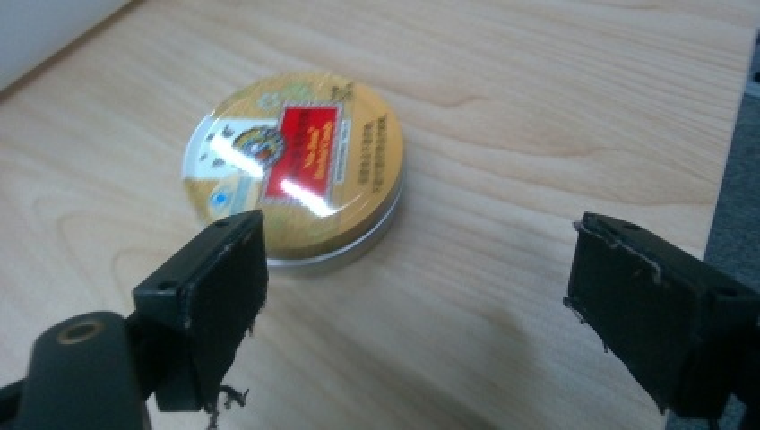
The round gold candy tin at 294,154 and the red label at 309,122 sit about 0.014 m from each other.
The true width of the round gold candy tin is 0.067 m.
